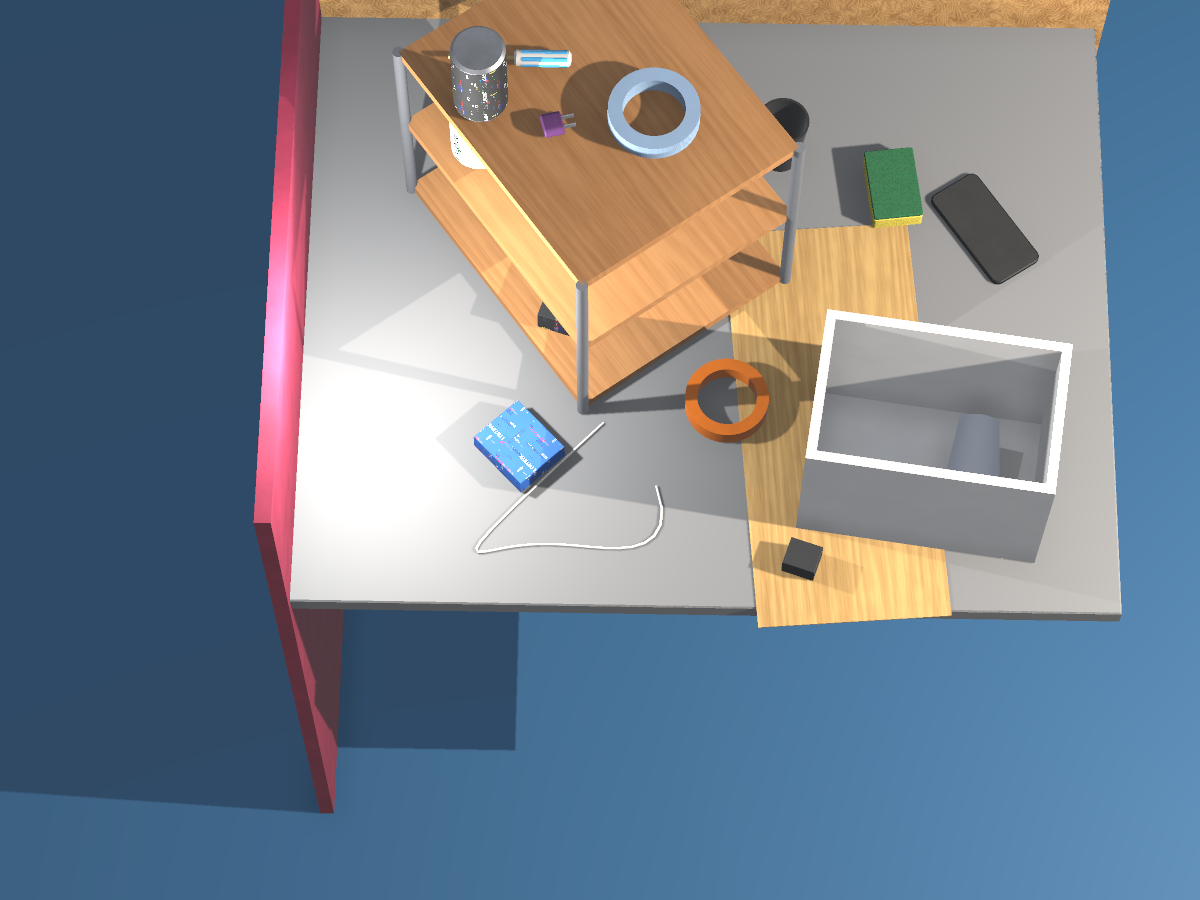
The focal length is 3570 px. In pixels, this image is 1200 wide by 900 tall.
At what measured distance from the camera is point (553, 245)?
4224 mm

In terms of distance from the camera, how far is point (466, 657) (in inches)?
207.85

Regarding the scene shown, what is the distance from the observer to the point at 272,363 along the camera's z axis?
425.1cm

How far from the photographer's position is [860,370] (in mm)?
4458

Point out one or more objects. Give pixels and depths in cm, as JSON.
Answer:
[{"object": "block", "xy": [802, 558], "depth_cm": 441.8}, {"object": "phone", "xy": [984, 229], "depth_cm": 462.5}]

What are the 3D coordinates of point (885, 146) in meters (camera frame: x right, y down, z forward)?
(0.375, -0.398, 4.683)

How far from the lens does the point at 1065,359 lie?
14.158 feet

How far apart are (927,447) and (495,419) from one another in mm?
546

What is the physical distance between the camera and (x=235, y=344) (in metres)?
5.484

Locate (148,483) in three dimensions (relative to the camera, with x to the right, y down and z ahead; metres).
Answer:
(-0.682, 0.051, 5.391)

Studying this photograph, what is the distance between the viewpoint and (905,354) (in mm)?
4396

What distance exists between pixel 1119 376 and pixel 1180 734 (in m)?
0.581

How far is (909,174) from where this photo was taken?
4.630 metres

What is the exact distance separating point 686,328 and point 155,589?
114.6 cm

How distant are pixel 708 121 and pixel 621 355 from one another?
1.270 feet

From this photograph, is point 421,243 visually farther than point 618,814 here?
No

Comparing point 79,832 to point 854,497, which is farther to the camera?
point 79,832

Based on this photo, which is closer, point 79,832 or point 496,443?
point 496,443
